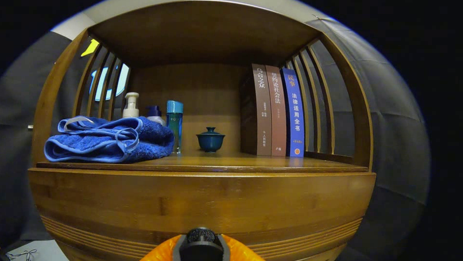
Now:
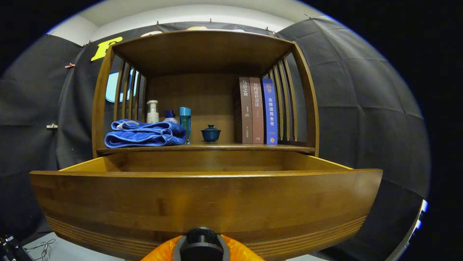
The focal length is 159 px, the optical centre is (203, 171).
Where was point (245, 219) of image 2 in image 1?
moved
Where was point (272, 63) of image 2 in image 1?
[291, 53]
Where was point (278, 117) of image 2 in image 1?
[304, 120]
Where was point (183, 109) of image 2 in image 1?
[172, 104]
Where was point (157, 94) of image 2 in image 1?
[143, 88]
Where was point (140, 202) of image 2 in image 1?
moved
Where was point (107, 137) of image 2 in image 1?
[47, 143]
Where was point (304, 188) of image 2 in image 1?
moved
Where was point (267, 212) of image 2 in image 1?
moved
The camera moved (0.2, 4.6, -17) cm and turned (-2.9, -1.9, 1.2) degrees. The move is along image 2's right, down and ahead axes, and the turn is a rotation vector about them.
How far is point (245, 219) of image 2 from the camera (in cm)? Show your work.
In image 1: it moved, so can't triangulate
Estimated depth ~ 14.6 cm
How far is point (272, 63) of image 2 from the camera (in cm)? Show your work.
In image 1: (291, 53)
Lens distortion: too large to triangulate
Estimated depth ~ 42.2 cm
